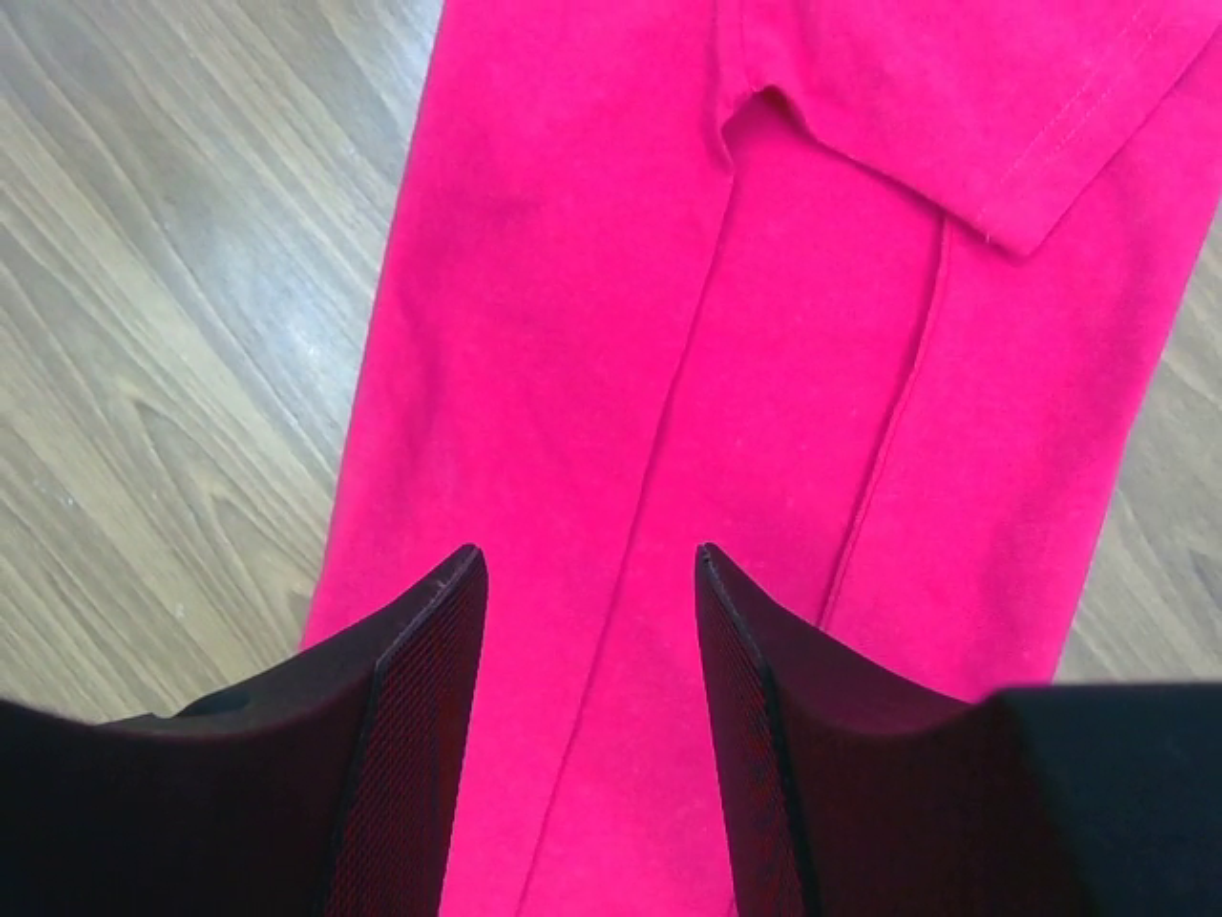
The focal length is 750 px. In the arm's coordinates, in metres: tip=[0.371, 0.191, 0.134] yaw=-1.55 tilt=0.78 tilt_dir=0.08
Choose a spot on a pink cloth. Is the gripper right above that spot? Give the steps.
Pink cloth: at (804, 285)
Where the gripper would land: (614, 488)
Error right in the picture ≈ 0.064 m
Error up in the picture ≈ 0.068 m
Picture right, in the arm's axes = (cos(yaw), sin(yaw)) = (cos(-1.55), sin(-1.55)) = (0.021, -1.000)
Picture up, in the arm's axes = (-sin(yaw), cos(yaw)) = (1.000, 0.021)
Move = error right × picture right + error up × picture up = 0.064 × (0.021, -1.000) + 0.068 × (1.000, 0.021) = (0.069, -0.063) m
Goal = tip + move = (0.371, 0.191) + (0.069, -0.063) = (0.440, 0.128) m
Distance to move = √(0.069² + (-0.063)²) = 0.093 m
Lined up (within 0.02 m)? 0.093 ≥ 0.02, so no
